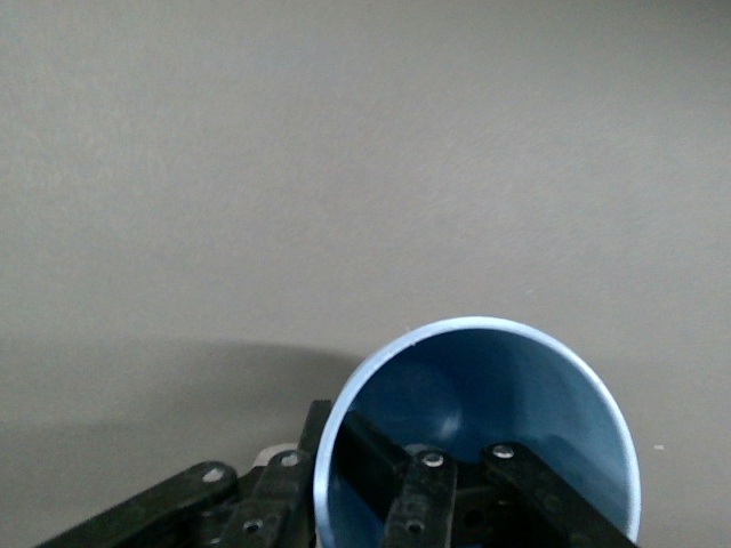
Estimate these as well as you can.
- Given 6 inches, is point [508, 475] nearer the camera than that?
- yes
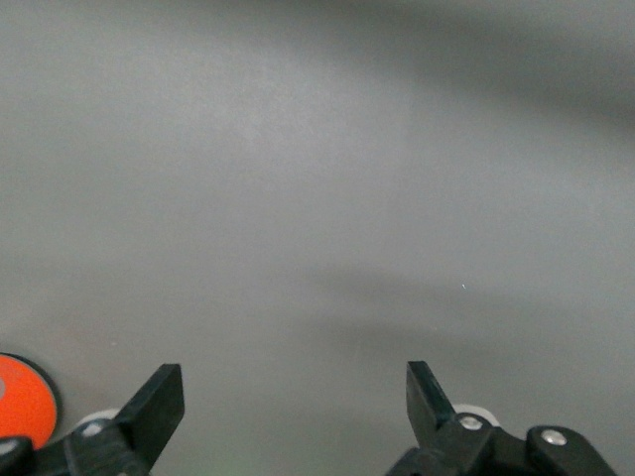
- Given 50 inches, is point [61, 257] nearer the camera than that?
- yes
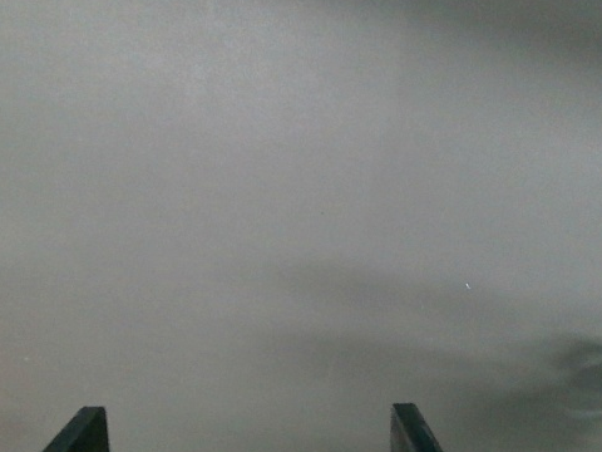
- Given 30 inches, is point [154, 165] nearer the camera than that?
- yes
